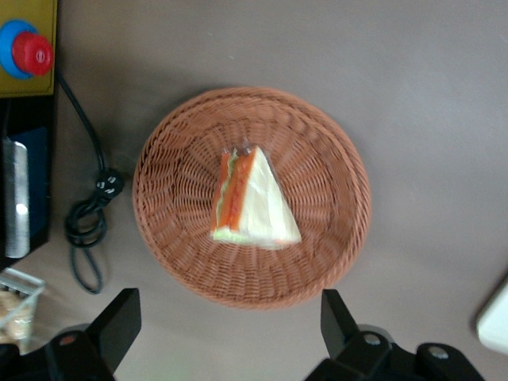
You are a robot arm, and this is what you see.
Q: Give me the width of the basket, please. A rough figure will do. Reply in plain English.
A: I'd estimate 29 cm.
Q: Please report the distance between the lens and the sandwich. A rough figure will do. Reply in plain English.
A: 33 cm from the camera.
